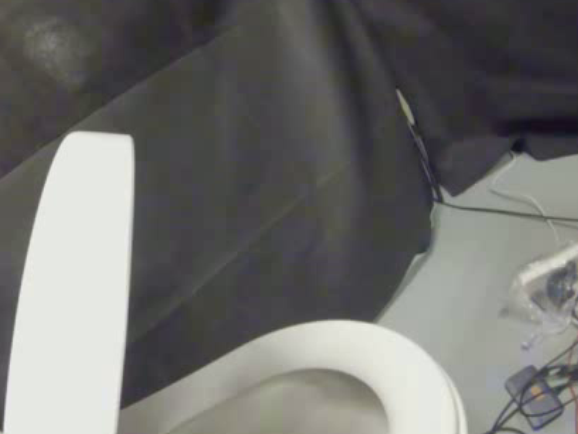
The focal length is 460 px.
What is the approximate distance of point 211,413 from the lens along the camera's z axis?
0.43 m

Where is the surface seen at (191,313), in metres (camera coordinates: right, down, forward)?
(-0.162, 0.187, 0.758)

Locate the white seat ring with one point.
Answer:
(421, 419)

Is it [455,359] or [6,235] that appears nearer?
[6,235]

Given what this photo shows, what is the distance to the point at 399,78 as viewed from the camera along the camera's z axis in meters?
1.09

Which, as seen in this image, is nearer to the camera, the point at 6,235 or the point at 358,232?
the point at 6,235

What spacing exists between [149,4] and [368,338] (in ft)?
2.20

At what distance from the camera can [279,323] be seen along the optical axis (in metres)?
0.87

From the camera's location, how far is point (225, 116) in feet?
2.60

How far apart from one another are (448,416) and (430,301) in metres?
0.67

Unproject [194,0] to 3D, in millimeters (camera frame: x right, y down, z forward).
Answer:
(-129, -451, 748)

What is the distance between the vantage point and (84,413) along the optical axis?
0.12 metres

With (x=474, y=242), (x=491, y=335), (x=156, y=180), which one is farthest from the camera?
(x=474, y=242)

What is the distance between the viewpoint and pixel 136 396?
70.6 centimetres

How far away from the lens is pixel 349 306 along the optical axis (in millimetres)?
961

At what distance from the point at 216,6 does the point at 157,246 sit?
1.708 ft

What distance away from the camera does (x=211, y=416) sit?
0.43 metres

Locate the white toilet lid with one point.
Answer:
(71, 306)

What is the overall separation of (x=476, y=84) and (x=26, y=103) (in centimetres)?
103.5
